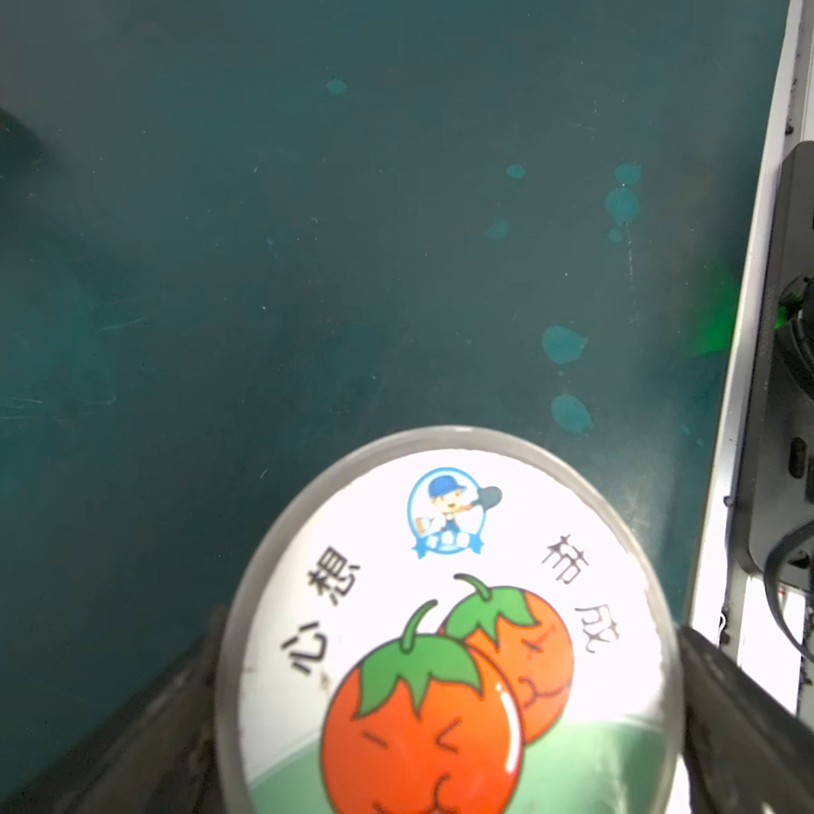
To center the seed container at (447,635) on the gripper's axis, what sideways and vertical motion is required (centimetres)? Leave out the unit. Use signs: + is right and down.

[-0.2, -1.5]

